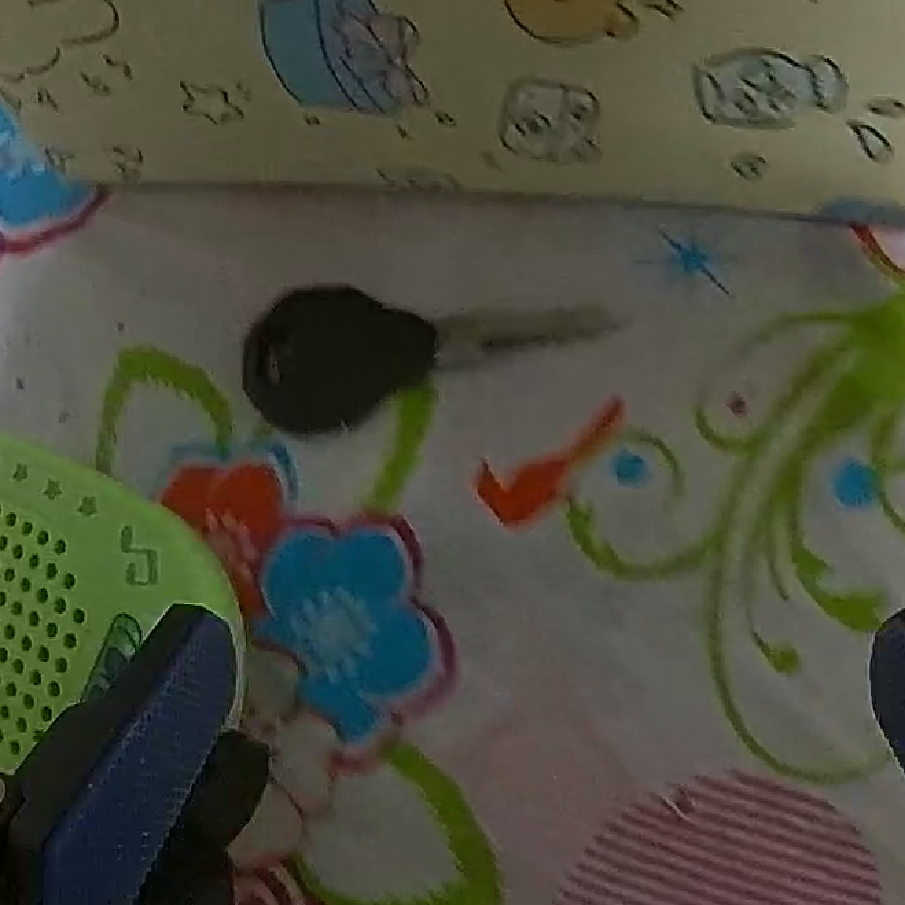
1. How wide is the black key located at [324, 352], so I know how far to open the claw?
Just about 3.5 cm.
